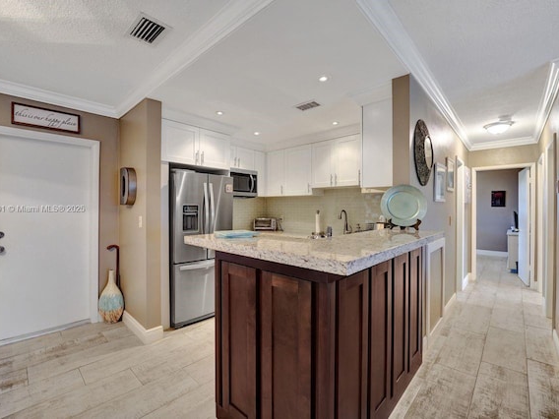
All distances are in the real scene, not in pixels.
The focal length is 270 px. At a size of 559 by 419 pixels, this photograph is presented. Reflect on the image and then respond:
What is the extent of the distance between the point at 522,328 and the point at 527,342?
42 centimetres

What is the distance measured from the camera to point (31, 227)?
2.82m

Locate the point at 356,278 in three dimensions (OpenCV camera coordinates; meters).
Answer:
(0.35, 0.31, 1.22)

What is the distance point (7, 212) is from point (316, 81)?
3264 mm

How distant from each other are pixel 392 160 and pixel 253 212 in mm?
2967

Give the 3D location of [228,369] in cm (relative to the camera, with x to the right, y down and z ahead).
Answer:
(-28, 88, 149)

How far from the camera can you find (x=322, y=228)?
4.36m

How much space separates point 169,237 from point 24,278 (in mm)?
1500

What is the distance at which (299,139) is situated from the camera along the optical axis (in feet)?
13.8

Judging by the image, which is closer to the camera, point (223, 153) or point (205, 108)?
point (205, 108)

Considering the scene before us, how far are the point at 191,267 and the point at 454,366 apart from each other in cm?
267

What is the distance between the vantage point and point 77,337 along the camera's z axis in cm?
278

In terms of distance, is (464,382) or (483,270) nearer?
(464,382)

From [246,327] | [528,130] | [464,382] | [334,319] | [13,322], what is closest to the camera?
[334,319]

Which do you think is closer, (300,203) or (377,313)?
(377,313)

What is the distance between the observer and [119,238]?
130 inches

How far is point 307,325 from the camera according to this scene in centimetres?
112

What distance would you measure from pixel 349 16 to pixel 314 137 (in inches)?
99.6

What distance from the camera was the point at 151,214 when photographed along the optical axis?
275cm

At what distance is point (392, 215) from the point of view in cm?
213

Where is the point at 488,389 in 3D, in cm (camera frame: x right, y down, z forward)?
(154, 133, 200)

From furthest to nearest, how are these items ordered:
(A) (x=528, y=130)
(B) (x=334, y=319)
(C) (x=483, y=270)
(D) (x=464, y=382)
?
(C) (x=483, y=270) → (A) (x=528, y=130) → (D) (x=464, y=382) → (B) (x=334, y=319)

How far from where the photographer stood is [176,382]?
81.8 inches
